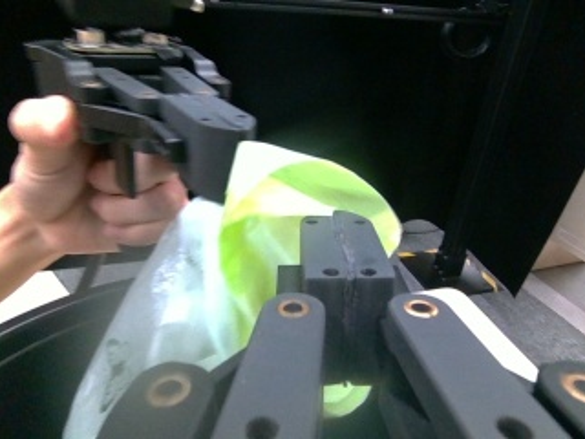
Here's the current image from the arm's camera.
Let me know the depth of the surface at x=576, y=191. Use meters.
1.53
Which is nearer to us in this shot, the surface at x=551, y=96 or the surface at x=242, y=134?
surface at x=242, y=134
distance camera the surface at x=467, y=267
Use meters.
1.85
Checking: how far is the surface at x=59, y=136 from my camera right now? Use meters.
0.15
Does the surface at x=222, y=260 appear deeper in the image than the surface at x=525, y=341?
No
